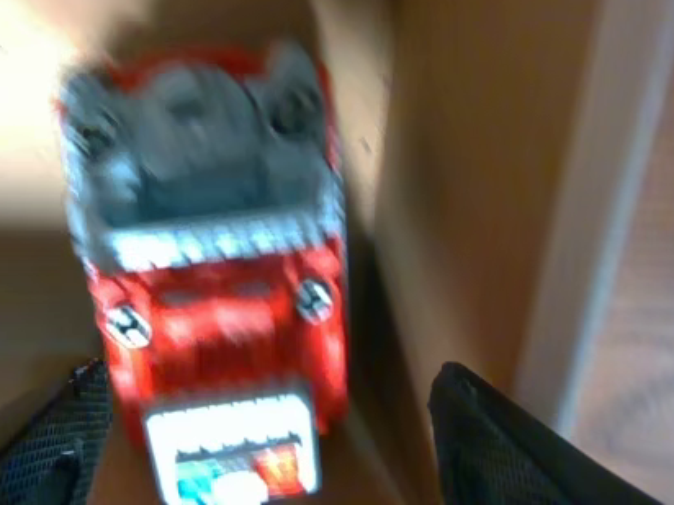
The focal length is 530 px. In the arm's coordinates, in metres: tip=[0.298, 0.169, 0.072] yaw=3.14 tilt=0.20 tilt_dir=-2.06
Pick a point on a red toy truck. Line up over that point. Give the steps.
Red toy truck: pixel (213, 309)
Going straight down, the gripper lands at: (255, 346)
Error right in the picture ≈ -0.008 m
Error up in the picture ≈ 0.009 m
Picture right, in the arm's axes = (cos(yaw), sin(yaw)) = (cos(3.14), sin(3.14)) = (-1.000, 0.002)
Picture up, in the arm's axes = (-sin(yaw), cos(yaw)) = (-0.002, -1.000)
Move = error right * picture right + error up * picture up = -0.008 * (-1.000, 0.002) + 0.009 * (-0.002, -1.000) = (0.008, -0.009) m
New position = tip + move = (0.298, 0.169) + (0.008, -0.009) = (0.306, 0.160) m
Distance to move = sqrt(0.008^2 + (-0.009)^2) = 0.012 m
Lined up before the move (within 0.02 m)? 0.012 < 0.02, so yes
